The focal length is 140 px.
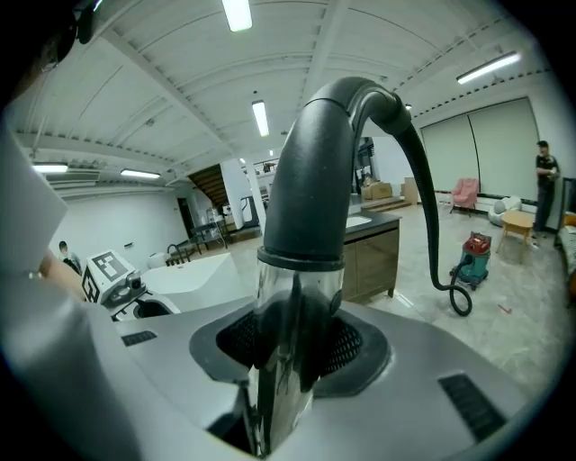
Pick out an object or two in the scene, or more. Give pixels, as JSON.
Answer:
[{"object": "tube", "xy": [286, 360]}, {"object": "black hose", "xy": [430, 225]}, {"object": "person", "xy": [544, 171]}]

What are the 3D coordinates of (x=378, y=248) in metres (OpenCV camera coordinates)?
(0.635, 0.122, 0.864)

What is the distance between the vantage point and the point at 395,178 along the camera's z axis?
4593 mm

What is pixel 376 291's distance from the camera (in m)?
0.964

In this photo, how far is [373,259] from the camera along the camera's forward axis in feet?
2.897

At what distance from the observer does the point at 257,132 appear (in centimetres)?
302.4

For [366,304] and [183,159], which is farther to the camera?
[183,159]

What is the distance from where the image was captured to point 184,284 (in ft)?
3.211

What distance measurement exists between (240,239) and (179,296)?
3.694 m

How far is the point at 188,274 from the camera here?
46.46 inches

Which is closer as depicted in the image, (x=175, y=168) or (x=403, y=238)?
(x=403, y=238)

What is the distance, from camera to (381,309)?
94.1 cm

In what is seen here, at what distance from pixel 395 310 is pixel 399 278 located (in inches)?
17.95

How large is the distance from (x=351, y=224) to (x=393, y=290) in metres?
0.746

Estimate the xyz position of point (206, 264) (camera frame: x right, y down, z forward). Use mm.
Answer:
(-918, 372, 1365)

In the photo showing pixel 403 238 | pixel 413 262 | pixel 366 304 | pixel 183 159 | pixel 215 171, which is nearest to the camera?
pixel 366 304

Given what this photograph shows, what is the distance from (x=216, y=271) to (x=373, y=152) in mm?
7922

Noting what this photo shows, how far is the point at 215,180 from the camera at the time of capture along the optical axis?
463.6cm
